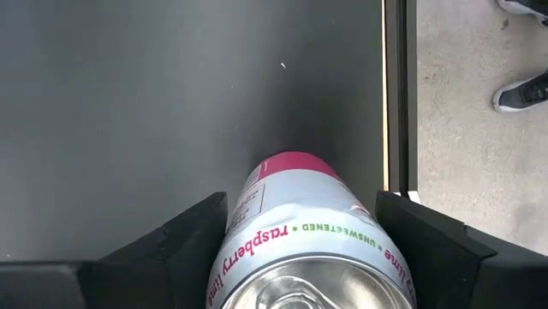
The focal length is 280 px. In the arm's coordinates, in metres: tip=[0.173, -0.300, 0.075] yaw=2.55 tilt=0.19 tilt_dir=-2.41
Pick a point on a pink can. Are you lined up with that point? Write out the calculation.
Pink can: pixel (295, 232)
Going straight down, the gripper lands at: (302, 205)
Error right in the image ~ -0.007 m
Error up in the image ~ 0.006 m, ignoring height (the point only appears below the landing spot because of the viewpoint)
Image right, in the arm's axes = (cos(yaw), sin(yaw)) = (cos(2.55), sin(2.55)) = (-0.830, 0.558)
Image up, in the arm's axes = (-sin(yaw), cos(yaw)) = (-0.558, -0.830)
Move = error right * image right + error up * image up = -0.007 * (-0.830, 0.558) + 0.006 * (-0.558, -0.830) = (0.002, -0.009) m
Goal = tip + move = (0.173, -0.300) + (0.002, -0.009) = (0.175, -0.309) m
Distance to move = sqrt(0.002**2 + (-0.009)**2) = 0.009 m
Lined up (within 0.02 m)? 0.009 < 0.02, so yes
